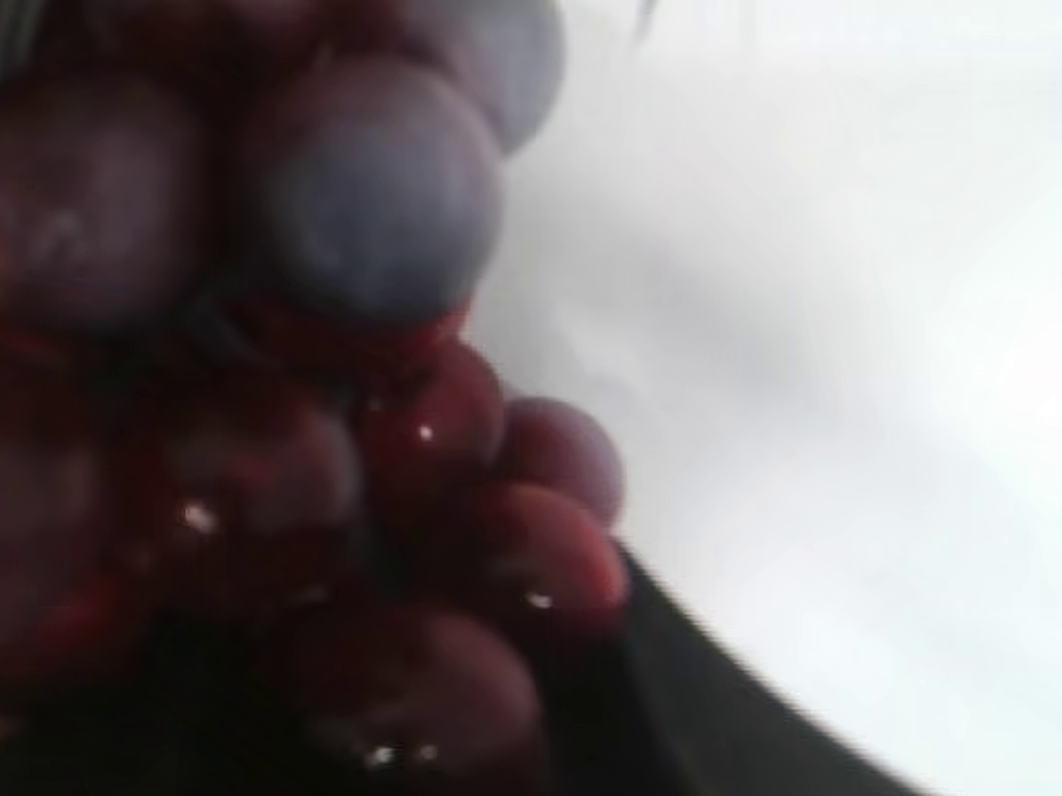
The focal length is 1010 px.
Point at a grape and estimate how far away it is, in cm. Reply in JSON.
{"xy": [370, 170], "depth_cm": 7.9}
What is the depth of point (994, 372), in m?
0.122
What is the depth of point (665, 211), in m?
0.115
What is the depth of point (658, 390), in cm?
12.3
